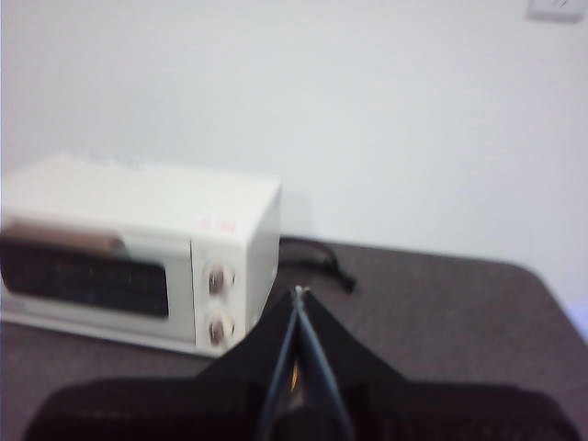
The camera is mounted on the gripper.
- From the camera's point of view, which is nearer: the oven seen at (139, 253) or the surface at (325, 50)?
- The oven seen at (139, 253) sits closer.
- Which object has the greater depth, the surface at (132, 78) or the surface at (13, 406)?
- Looks like the surface at (132, 78).
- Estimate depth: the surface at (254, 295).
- Close to 53.4 centimeters.
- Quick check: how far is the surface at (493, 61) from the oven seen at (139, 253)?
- Roughly 64.3 centimeters.
